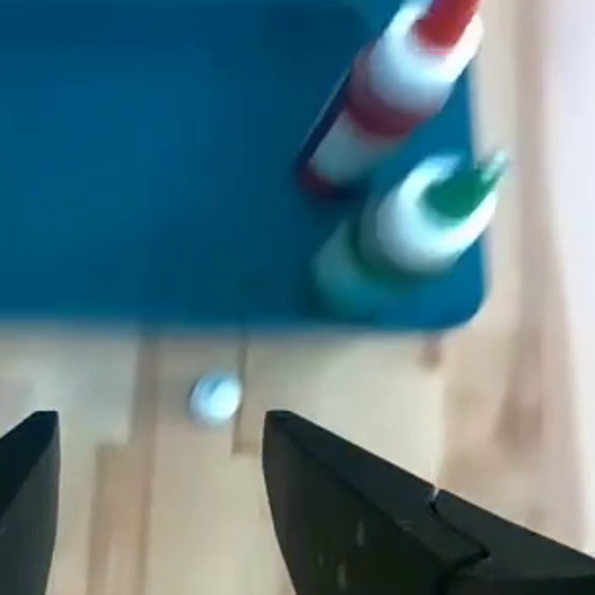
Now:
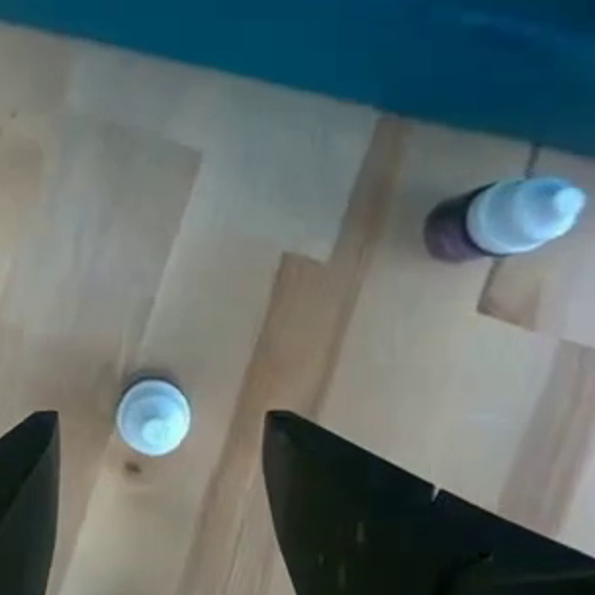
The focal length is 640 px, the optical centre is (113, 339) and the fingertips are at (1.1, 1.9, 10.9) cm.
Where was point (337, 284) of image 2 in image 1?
[137, 456]
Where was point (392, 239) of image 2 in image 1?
[166, 417]
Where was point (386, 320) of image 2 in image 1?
[175, 472]
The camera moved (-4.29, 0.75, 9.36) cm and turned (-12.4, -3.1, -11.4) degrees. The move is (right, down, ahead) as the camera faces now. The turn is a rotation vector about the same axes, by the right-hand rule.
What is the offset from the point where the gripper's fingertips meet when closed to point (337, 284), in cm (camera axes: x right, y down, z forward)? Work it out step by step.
In image 1: (137, 456)
Lens distortion: small
Corrected for the turn = (137, 456) rotated by (12.4, 3.1, 11.4) degrees = (161, 323)
Parallax in x = 161 − 337 = -176 px
Pixels from centre = 161 − 113 = 48 px
Depth = (focal length × move right − pixels from centre × move ahead) / parallax = (640 × (-4.29) − 48 × 9.36) / (-176) = (-2745.6 − 449.28) / (-176) = -3194.88 / (-176) = 18.2 cm
Right of the camera = (x − centre x) × depth / focal length = (337 − 113) × 18.2 / 640 = 6.4 cm
Down from the camera = (y − centre y) × depth / focal length = (284 − 339) × 18.2 / 640 = -1.6 cm
Offset = (right, down, depth) − fingertips = (6.4, -1.6, 18.2) − (1.1, 1.9, 10.9) = (5.3, -3.5, 7.3) cm
Between the fingers? no
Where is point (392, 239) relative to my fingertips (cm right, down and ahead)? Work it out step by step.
In image 1: (166, 417)
Lens distortion: small
Corrected for the turn = (166, 417) rotated by (12.4, 3.1, 11.4) degrees = (198, 291)
Parallax in x = 198 − 392 = -194 px
Pixels from centre = 198 − 113 = 85 px
Depth = (focal length × move right − pixels from centre × move ahead) / parallax = (640 × (-4.29) − 85 × 9.36) / (-194) = (-2745.6 − 795.6) / (-194) = -3541.2 / (-194) = 18.3 cm
Right of the camera = (x − centre x) × depth / focal length = (392 − 113) × 18.3 / 640 = 8.0 cm
Down from the camera = (y − centre y) × depth / focal length = (239 − 339) × 18.3 / 640 = -2.9 cm
Offset = (right, down, depth) − fingertips = (8.0, -2.9, 18.3) − (1.1, 1.9, 10.9) = (6.9, -4.8, 7.4) cm
Between the fingers? no
